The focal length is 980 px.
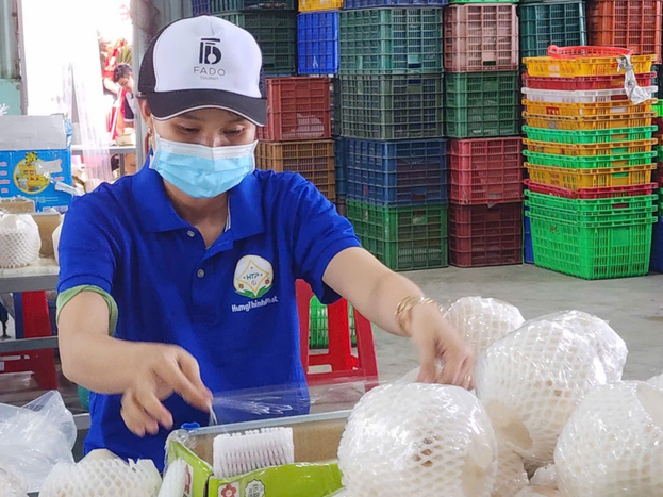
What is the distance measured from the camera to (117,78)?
11.2 meters

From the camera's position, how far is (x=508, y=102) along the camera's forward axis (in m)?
7.34

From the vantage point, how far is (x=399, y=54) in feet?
23.4

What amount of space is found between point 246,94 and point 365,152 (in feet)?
18.9

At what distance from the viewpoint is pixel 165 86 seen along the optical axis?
172 cm

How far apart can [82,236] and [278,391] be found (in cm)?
53

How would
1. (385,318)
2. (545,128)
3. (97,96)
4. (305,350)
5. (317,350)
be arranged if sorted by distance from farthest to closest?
(97,96) > (545,128) > (317,350) > (305,350) > (385,318)

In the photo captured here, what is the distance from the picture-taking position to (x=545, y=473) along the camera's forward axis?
1164 millimetres

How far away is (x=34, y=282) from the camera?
12.1 feet

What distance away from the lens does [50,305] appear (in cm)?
511

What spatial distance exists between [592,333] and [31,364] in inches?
158

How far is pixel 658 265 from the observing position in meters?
7.18

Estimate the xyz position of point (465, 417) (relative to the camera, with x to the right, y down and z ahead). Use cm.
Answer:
(14, 18, 103)

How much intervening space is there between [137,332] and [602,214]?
536 cm

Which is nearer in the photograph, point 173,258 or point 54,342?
point 173,258

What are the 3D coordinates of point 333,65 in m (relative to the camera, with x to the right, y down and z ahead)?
(0.02, -1.42, 7.57)

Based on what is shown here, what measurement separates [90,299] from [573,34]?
6290 millimetres

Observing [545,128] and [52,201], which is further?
[545,128]

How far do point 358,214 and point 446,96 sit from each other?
115cm

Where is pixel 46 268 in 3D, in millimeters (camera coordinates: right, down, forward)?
(-1093, 78, 3757)

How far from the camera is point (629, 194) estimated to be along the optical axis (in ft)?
22.4

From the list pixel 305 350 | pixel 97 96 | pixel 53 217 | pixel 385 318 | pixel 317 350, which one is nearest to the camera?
pixel 385 318

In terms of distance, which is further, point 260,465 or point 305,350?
point 305,350
